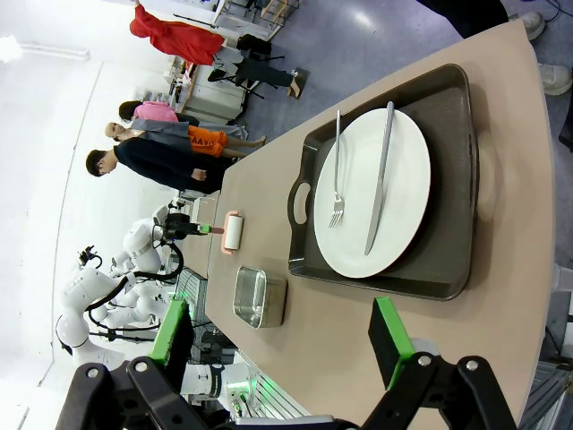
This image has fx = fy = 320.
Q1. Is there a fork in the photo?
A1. Yes, there is.

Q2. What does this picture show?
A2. A sideways view of a lab, where a gripper with black and green fingers faces a table with a dark tray, a white plate and cutlery, with white robot arms and people in the background.

Q3. From the camera, how far is pixel <327, 78> (feet)? No need to be exact. Answer in JSON.
A3. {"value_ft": 8}

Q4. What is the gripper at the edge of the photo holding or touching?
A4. The gripper is open and isn't holding anything.

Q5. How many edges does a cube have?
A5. Twelve edges

Q6. Which is the more faraway one, pixel <238, 23> or the tray located at <448, 268>? Answer in JSON.
A6. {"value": "pixel <238, 23>"}

